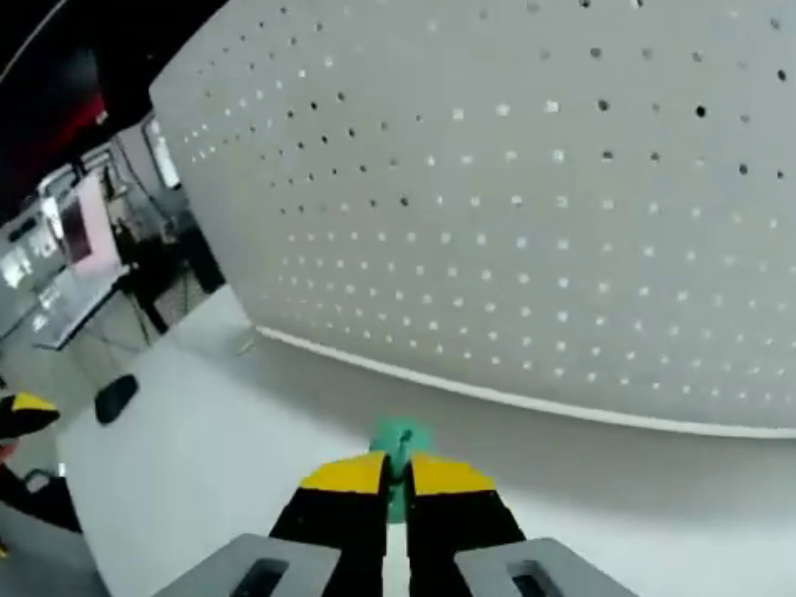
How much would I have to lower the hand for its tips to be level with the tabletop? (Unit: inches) 5.4 inches.
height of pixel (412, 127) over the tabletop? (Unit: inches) 9.0 inches.
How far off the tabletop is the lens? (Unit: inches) 9.9 inches.
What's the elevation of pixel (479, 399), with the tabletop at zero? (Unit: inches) 0.0 inches.
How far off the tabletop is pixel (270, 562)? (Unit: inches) 7.4 inches.
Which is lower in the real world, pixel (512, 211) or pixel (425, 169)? Pixel (512, 211).
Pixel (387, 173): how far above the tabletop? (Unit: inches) 8.0 inches.
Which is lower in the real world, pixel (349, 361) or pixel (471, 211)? Pixel (349, 361).
